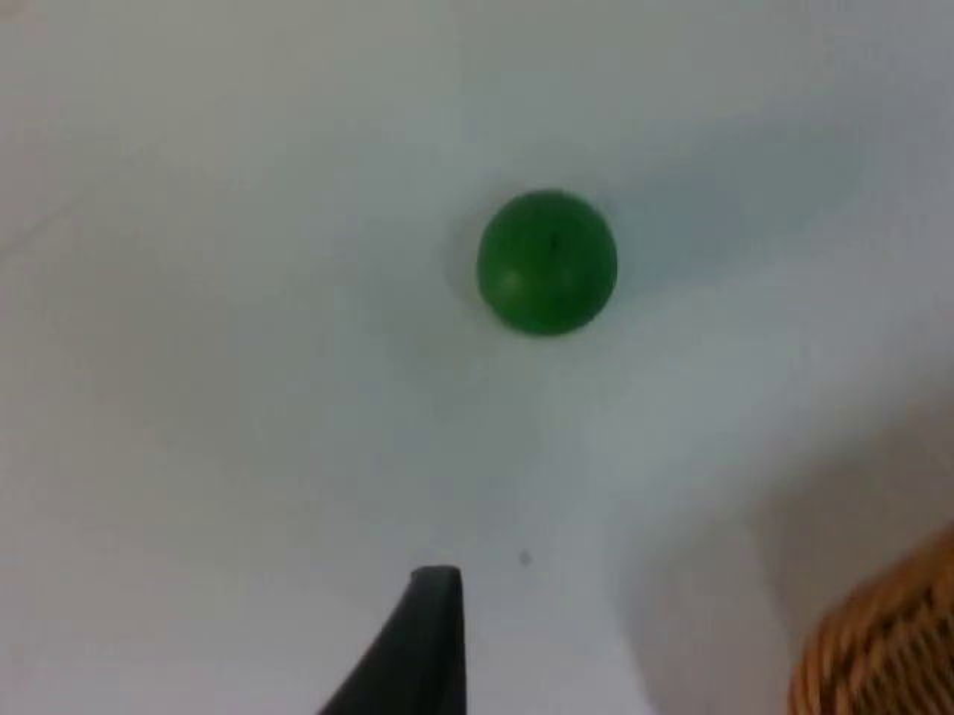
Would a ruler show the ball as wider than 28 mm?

yep

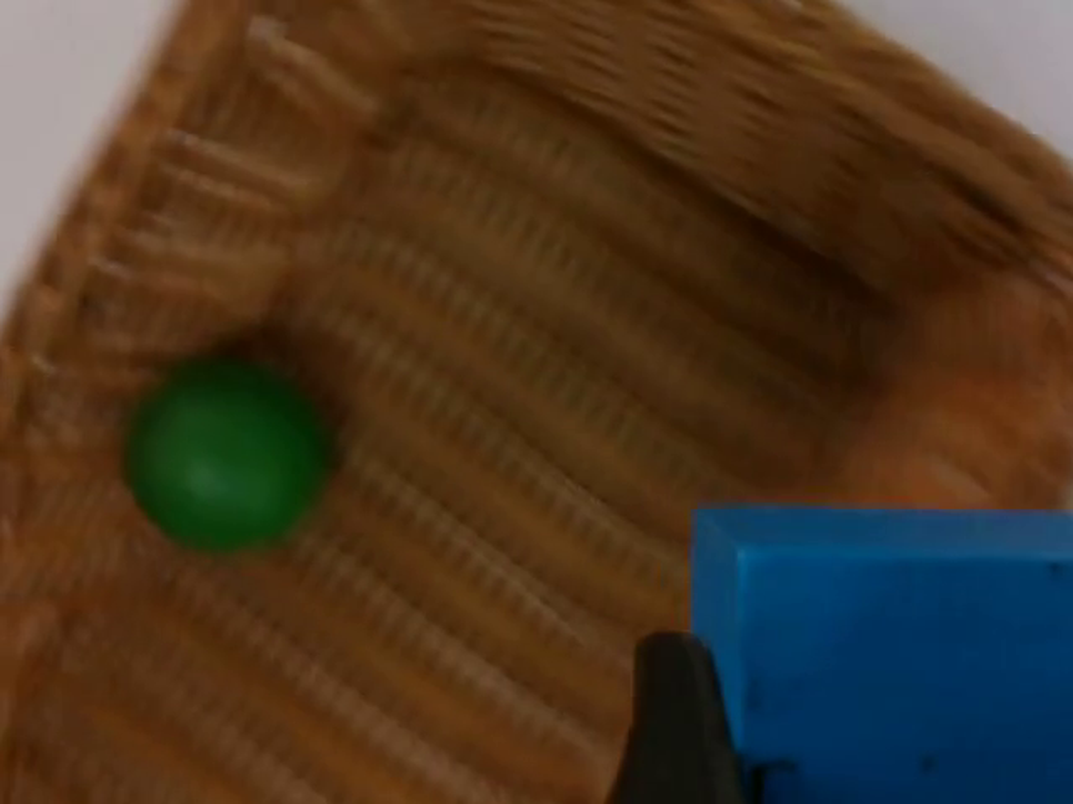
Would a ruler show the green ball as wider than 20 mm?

yep

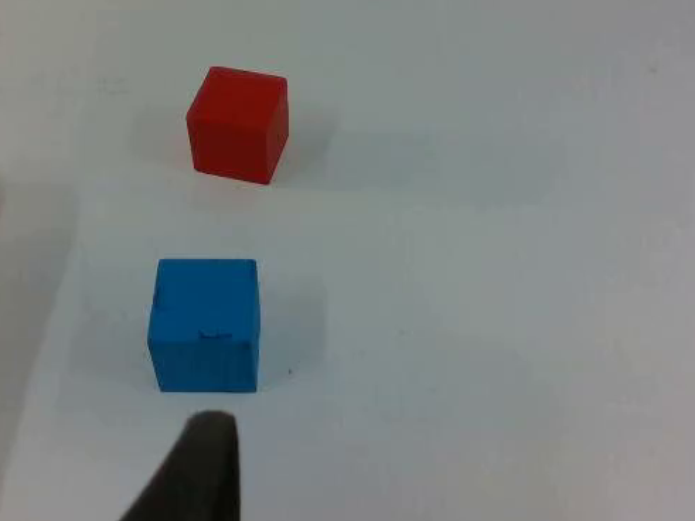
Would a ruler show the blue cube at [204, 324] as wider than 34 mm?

yep

